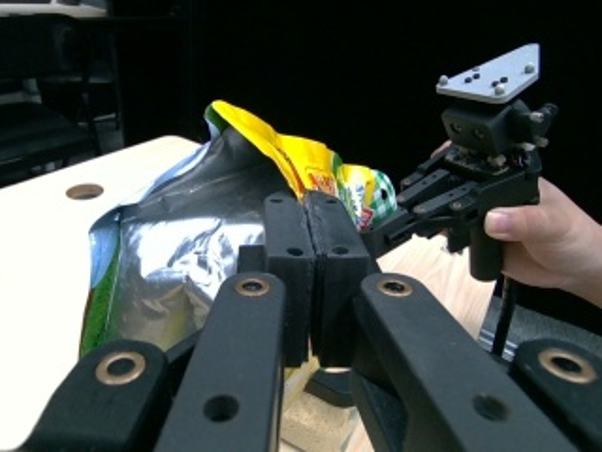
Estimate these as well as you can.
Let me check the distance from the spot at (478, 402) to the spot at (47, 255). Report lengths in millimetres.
483
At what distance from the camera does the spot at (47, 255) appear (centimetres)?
43.0
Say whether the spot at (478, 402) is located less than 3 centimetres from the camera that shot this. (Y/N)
N.
